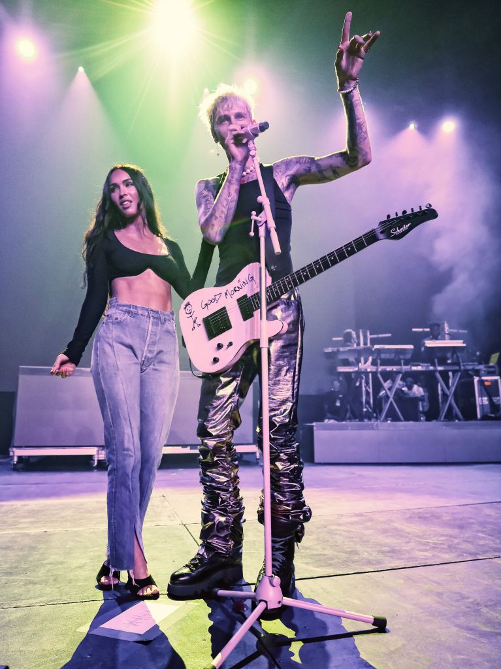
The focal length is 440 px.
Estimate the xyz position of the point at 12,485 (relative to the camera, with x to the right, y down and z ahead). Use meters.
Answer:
(-2.47, 1.56, 4.57)

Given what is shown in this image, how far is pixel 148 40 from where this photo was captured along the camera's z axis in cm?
791

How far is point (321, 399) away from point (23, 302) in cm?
565

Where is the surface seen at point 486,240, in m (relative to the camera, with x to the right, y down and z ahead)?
(5.30, -2.11, 9.93)

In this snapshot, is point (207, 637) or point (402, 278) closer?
point (207, 637)

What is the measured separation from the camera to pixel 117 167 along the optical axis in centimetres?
213

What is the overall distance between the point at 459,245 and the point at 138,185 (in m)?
9.53

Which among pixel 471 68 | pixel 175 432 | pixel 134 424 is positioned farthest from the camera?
pixel 471 68

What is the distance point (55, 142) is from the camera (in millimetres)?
7891

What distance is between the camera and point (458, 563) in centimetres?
210

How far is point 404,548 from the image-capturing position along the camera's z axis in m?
2.35

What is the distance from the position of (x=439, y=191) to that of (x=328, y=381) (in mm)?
5048

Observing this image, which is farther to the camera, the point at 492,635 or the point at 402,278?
the point at 402,278

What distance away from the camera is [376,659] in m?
1.27

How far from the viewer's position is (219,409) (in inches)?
73.2

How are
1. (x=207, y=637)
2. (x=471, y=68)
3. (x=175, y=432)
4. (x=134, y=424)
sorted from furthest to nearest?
(x=471, y=68) → (x=175, y=432) → (x=134, y=424) → (x=207, y=637)

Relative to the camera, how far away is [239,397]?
1905 millimetres

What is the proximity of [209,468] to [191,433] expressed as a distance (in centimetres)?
481

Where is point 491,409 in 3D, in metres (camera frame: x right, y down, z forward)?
(4.15, 1.30, 7.62)

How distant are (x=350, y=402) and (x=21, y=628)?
7.18 m

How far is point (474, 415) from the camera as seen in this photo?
25.5ft

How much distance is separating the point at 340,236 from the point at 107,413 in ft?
27.4
